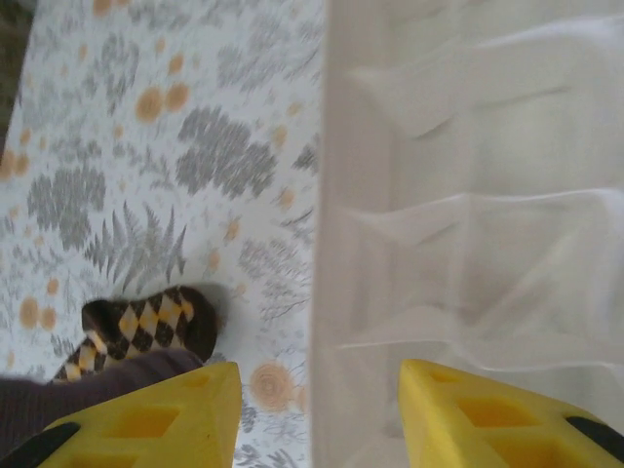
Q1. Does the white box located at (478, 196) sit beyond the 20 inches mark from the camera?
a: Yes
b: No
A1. b: No

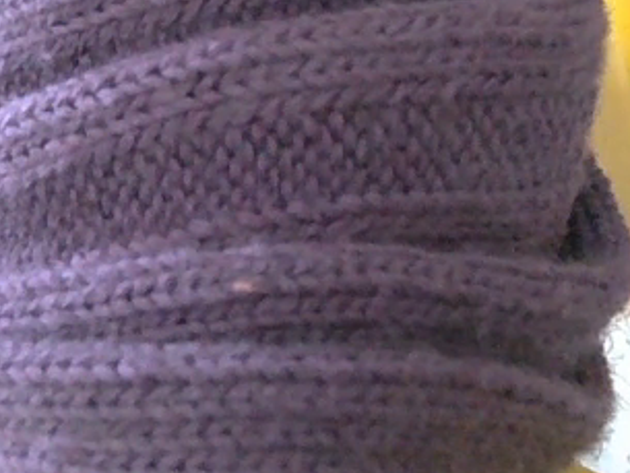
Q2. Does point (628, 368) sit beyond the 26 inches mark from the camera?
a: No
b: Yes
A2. a: No

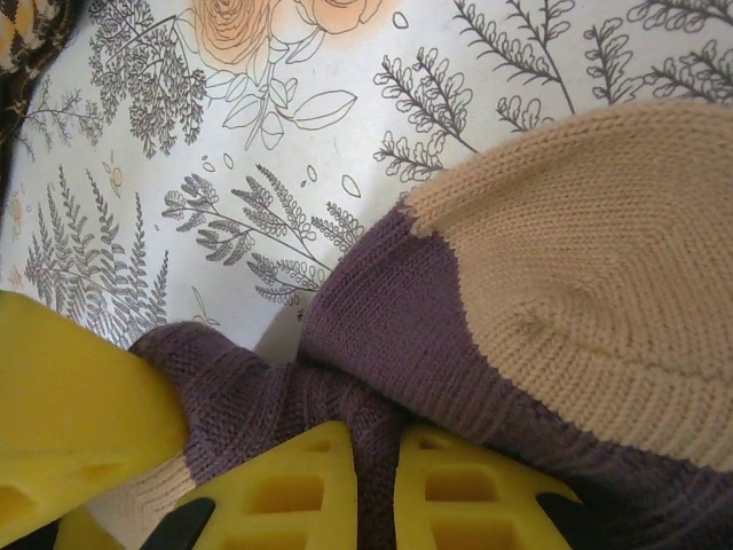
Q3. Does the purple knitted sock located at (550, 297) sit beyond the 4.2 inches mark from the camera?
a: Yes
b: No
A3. b: No

